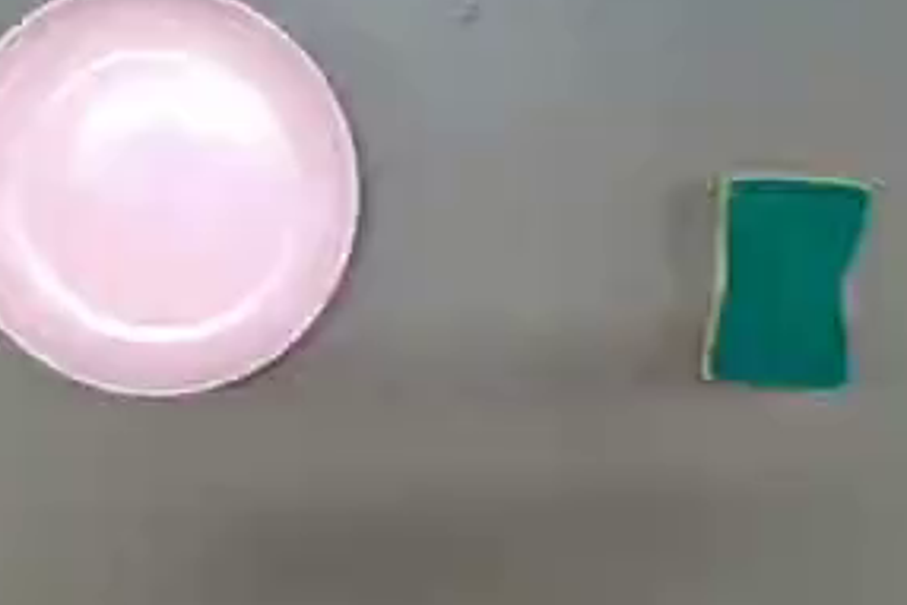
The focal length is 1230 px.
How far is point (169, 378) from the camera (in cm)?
60.9
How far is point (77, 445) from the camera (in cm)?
63.4
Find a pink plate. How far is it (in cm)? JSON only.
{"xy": [150, 166], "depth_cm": 60.4}
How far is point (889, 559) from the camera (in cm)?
63.5
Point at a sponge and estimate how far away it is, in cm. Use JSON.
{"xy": [791, 229], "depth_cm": 59.1}
